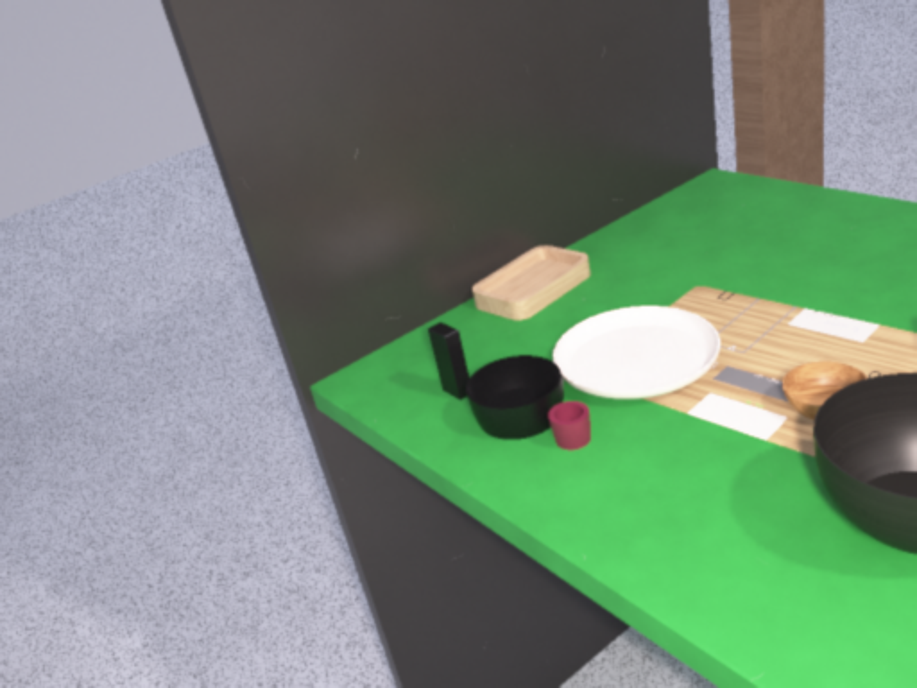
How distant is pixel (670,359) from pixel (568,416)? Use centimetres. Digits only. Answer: 13.1
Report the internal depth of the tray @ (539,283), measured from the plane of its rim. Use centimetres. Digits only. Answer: 1.4
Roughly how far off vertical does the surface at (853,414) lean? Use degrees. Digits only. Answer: 10
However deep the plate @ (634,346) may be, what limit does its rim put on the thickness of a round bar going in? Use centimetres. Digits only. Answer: 15.0
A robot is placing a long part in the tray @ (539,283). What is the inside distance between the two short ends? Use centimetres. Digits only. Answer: 11.3
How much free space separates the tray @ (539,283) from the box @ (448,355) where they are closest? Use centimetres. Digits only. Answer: 12.8
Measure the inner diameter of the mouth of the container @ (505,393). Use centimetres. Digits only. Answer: 8.1
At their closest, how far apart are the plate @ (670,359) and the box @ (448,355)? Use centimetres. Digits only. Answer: 8.2
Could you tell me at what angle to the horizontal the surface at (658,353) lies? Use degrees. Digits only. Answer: 0
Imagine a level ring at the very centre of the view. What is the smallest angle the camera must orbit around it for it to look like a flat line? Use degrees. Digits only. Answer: 29
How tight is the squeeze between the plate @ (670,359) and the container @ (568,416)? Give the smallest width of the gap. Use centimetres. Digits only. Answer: 3.3
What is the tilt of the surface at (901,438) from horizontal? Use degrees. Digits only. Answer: 59
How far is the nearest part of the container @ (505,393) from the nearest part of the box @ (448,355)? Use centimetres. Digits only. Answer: 2.1
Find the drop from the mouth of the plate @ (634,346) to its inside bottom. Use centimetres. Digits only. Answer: 1.4
